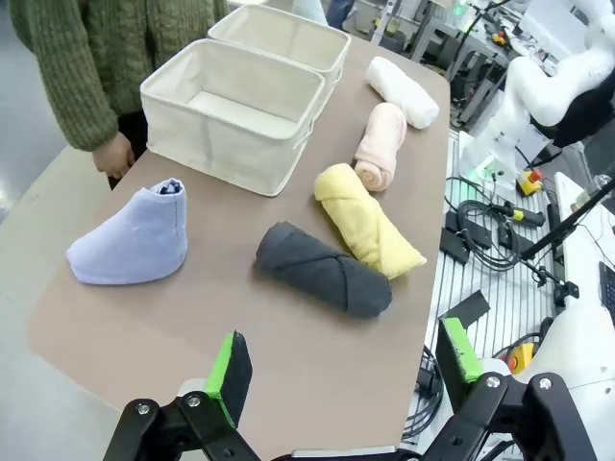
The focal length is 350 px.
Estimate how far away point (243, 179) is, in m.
0.593
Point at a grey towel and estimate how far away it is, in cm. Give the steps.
Location: (295, 258)
Edges: (263, 240), (386, 306)
Span in the image = sqrt((386 - 263)^2 + (306 - 240)^2) = 140 px
Real span ≈ 20.4 cm
Distance = focal length * real span / span in the image = 350 * 20.4 / 140 = 51.0 cm
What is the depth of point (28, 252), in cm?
127.1
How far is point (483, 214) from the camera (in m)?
0.940
